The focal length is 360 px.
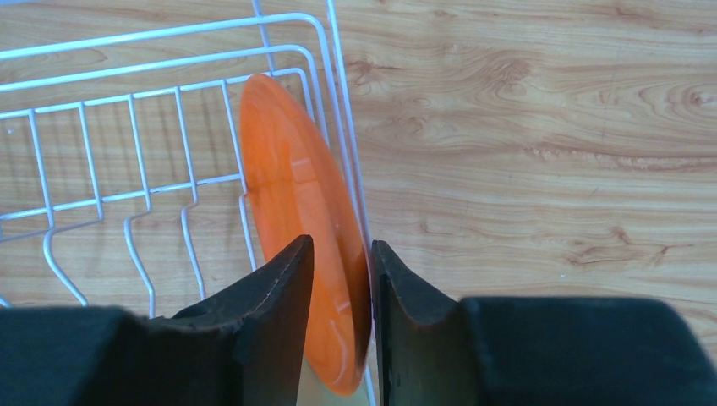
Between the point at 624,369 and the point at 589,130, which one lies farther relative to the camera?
the point at 589,130

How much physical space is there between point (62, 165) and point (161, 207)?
0.071 m

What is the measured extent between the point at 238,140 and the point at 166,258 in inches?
3.85

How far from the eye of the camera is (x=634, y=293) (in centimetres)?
29.1

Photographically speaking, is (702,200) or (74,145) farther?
(702,200)

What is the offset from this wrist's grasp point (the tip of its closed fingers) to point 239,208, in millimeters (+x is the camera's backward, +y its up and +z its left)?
(-109, 13, 76)

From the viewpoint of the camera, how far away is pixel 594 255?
28.6cm

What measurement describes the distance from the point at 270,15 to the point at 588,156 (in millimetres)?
263

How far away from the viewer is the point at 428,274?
0.900 ft

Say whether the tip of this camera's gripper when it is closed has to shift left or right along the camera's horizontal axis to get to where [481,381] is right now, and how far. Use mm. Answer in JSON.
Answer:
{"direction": "right", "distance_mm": 16}

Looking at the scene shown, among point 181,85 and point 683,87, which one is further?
point 683,87

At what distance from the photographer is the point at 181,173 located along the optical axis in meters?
0.254

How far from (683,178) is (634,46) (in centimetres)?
11.3

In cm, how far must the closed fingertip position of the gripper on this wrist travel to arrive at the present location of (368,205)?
12.0

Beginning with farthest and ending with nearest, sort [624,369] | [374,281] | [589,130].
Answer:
1. [589,130]
2. [374,281]
3. [624,369]

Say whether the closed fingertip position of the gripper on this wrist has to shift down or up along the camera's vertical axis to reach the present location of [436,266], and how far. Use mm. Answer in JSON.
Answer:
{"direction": "down", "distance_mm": 32}

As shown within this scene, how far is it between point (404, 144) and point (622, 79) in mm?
183

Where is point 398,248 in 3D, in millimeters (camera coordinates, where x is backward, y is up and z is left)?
(-271, -35, -33)

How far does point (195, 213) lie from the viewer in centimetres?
25.6

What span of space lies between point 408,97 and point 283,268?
198 mm

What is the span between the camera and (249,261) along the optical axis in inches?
10.28

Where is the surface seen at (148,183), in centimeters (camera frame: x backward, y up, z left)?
(-25.2, 1.2, 14.4)

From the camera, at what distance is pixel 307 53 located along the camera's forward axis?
25.8cm

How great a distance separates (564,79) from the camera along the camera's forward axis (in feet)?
0.913

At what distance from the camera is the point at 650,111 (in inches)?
11.26

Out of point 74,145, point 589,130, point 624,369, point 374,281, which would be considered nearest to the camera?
point 624,369

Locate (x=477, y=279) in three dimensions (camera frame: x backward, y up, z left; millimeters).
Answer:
(-278, -60, -94)
